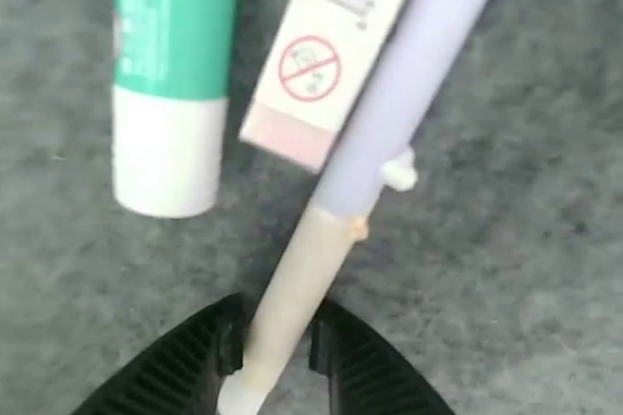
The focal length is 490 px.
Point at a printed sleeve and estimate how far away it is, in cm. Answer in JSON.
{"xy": [329, 61], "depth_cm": 8.1}
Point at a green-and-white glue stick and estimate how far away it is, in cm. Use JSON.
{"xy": [169, 83], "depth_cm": 8.2}
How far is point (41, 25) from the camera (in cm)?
9.6
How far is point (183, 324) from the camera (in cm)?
11.1
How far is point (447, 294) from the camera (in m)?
0.117
